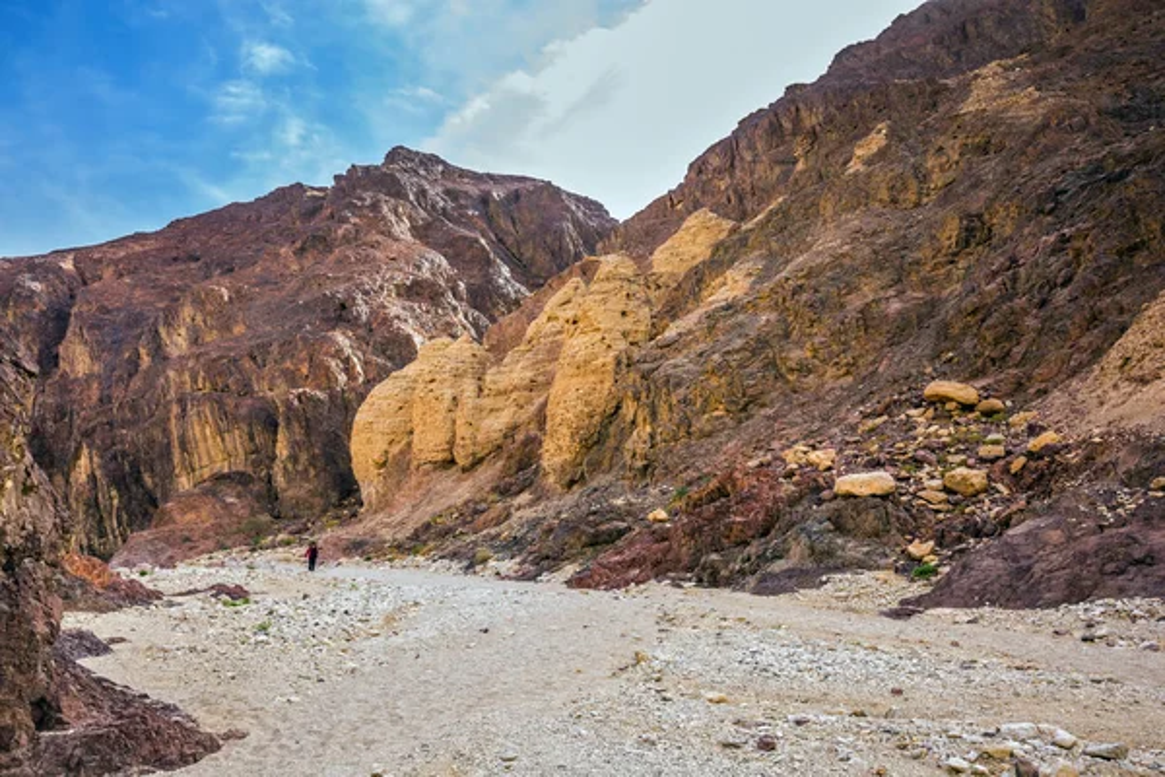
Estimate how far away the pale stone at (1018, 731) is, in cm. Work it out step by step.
Edge pixels: (997, 731), (1038, 731)
Physical size ≈ 33.7 cm
Apparent size = 1038 − 997 = 41 px
Focal length ≈ 750 px
Depth = focal length × physical size / apparent size = 750 × 33.7 / 41 = 616.5 cm
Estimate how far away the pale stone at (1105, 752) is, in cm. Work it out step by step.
Edge pixels: (1082, 752), (1128, 750)
Physical size ≈ 34.3 cm
Apparent size = √((1128 − 1082)² + (752 − 750)²) = 46 px
Depth = focal length × physical size / apparent size = 750 × 34.3 / 46 = 559.2 cm
